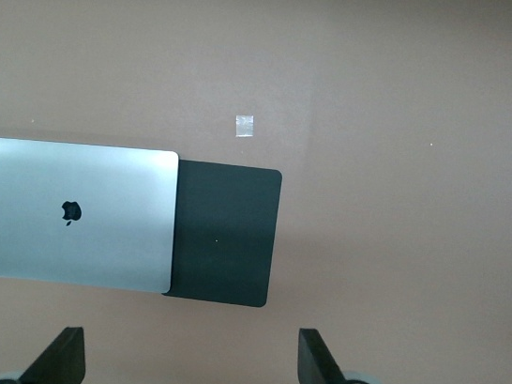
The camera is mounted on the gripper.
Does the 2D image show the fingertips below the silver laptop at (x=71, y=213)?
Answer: Yes.
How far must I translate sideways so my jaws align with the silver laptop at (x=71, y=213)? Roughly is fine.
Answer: Left 20 centimetres.
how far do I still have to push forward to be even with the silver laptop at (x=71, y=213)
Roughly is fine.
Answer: 38 centimetres.
